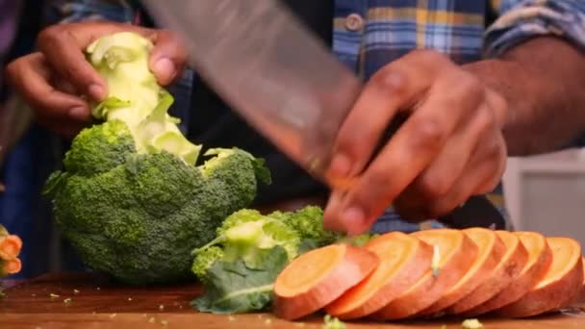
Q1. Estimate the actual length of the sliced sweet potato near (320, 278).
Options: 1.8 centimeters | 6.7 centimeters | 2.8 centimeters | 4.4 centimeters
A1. 6.7 centimeters

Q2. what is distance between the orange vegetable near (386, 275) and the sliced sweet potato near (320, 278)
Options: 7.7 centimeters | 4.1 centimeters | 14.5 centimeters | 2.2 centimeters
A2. 4.1 centimeters

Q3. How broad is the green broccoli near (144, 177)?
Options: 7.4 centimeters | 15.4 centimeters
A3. 15.4 centimeters

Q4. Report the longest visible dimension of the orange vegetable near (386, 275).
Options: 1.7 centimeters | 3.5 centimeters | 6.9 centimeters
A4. 6.9 centimeters

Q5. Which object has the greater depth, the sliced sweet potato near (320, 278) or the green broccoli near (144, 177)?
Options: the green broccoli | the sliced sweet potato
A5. the green broccoli

